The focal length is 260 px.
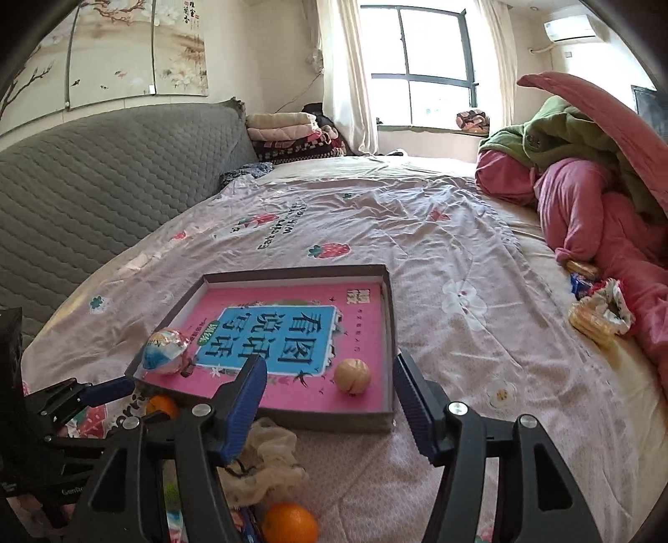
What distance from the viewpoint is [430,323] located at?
0.29 m

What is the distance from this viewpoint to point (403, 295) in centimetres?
34.4

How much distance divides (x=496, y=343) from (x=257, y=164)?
1638 mm

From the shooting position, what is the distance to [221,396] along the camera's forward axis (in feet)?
0.27

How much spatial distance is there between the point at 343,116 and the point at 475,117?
145.4cm

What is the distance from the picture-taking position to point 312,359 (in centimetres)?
26.5

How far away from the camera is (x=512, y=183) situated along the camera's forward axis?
0.61 m

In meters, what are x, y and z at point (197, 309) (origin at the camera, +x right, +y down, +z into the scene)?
(-0.212, 0.027, 0.368)

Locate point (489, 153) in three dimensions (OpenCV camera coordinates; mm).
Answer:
(564, -494, 689)

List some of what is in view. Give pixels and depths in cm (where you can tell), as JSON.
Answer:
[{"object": "cream cloth", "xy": [267, 463]}, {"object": "wrapped blue-and-white ball", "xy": [165, 350], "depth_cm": 23.8}, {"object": "pale walnut-like ball", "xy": [352, 374], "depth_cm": 20.8}, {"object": "shallow brown tray", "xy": [390, 310], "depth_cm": 28.2}, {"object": "grey quilted headboard", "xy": [104, 176]}]

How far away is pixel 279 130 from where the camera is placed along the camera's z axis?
158.6cm

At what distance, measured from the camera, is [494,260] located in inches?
14.69

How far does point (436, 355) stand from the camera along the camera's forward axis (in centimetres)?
24.5

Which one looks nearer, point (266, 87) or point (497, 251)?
point (497, 251)

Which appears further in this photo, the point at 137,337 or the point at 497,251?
the point at 497,251

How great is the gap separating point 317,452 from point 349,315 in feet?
0.57

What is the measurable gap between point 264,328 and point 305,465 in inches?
7.12

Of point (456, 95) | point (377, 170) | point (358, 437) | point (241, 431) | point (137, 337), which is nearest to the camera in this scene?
point (241, 431)
